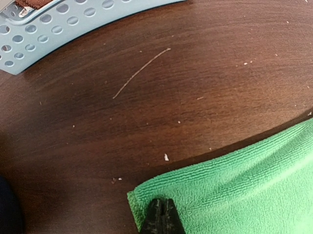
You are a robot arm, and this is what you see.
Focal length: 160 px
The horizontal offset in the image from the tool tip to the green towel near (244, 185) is 5.2 centimeters to the right.
